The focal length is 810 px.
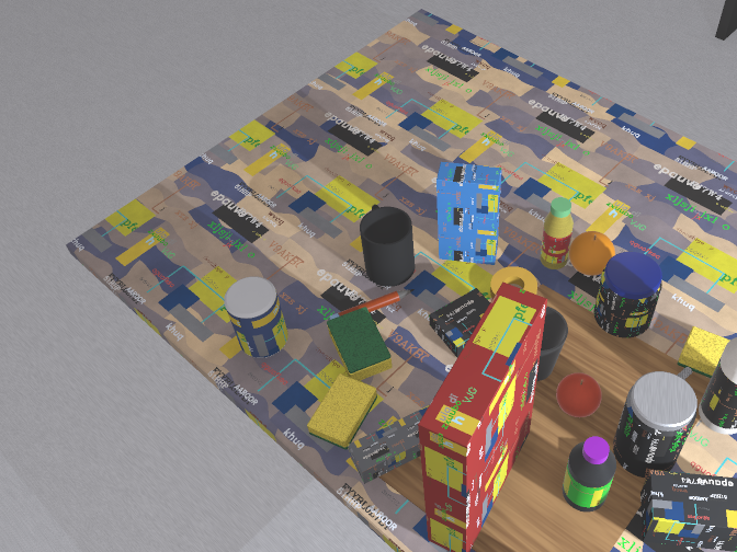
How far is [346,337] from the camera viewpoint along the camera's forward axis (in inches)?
46.77

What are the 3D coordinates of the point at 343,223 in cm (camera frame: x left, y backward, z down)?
(4.2, -137.6, -8.8)

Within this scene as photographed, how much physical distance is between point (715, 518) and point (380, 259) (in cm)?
58.3

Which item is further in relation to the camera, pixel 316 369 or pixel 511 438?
pixel 316 369

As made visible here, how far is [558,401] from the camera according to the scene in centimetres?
109.2

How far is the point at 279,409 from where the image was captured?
3.812 feet

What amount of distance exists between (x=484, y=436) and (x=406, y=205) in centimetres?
63.9

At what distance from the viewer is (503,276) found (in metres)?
1.248

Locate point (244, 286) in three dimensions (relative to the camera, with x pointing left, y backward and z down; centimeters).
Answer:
(17.7, -116.7, 1.5)

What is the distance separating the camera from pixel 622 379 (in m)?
1.137

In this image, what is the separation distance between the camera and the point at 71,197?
2.418 m

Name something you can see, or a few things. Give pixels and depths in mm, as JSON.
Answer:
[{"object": "box", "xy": [480, 417], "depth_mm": 781}, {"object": "jar", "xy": [655, 423], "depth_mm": 938}, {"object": "sponge", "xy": [359, 344], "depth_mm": 1178}]

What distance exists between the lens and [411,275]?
1.291 meters

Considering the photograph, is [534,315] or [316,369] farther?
[316,369]

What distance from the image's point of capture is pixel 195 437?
1.880m

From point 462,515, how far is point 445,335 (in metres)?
0.337

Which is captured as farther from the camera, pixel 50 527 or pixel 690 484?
pixel 50 527

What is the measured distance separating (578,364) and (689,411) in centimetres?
23.3
